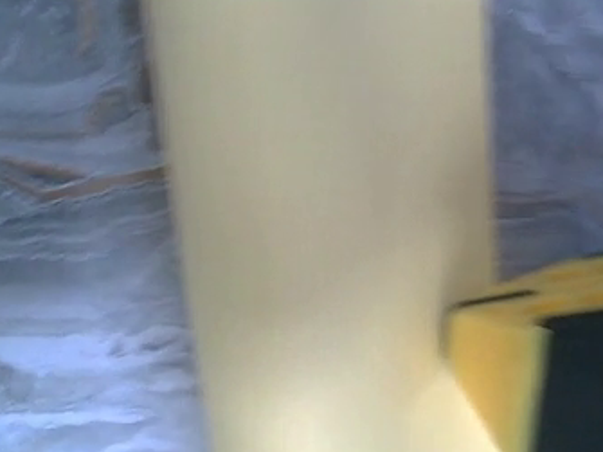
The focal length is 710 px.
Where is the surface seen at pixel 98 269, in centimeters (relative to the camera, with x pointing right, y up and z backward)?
(-3.9, -0.9, -14.5)

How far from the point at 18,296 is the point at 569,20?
0.148 m

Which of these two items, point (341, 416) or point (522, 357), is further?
point (341, 416)

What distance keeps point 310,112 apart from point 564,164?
0.076 metres

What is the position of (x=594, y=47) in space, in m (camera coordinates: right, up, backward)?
(0.080, 0.049, -0.187)

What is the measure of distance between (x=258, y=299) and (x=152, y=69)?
0.167 ft

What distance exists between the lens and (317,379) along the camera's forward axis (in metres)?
0.160

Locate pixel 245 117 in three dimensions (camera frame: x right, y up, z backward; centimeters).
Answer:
(-1.1, 2.2, -14.9)

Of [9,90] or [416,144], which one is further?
[416,144]

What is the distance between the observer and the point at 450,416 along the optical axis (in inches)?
6.93

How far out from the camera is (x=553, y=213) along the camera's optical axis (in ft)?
0.610

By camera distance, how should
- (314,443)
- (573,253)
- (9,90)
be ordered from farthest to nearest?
(573,253) > (314,443) > (9,90)

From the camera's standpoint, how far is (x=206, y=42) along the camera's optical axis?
0.146 meters

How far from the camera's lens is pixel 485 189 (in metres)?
0.176

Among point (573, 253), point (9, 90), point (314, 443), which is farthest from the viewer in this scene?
point (573, 253)

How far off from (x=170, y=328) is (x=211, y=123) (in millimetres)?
43

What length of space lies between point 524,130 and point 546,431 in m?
0.080

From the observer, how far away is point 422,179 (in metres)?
0.168

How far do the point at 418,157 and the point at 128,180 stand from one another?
0.065 meters

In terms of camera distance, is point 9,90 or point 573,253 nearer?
point 9,90

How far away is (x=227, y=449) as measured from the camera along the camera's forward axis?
0.156 metres

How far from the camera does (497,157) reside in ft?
0.584

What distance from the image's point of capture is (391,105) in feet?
0.537
